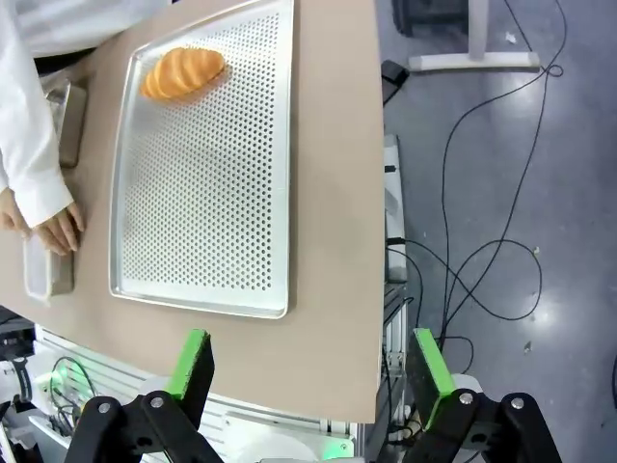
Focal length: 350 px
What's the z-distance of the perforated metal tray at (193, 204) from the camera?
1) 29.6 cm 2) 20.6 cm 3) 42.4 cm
3
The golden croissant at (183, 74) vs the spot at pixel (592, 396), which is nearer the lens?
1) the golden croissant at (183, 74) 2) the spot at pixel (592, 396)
1
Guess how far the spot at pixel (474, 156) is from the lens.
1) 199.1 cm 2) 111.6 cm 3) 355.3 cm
2
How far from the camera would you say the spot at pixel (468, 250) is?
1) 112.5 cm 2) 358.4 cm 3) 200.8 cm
1
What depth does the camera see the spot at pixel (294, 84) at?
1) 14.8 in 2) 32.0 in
1
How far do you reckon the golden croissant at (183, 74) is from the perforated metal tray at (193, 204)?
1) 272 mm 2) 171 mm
2
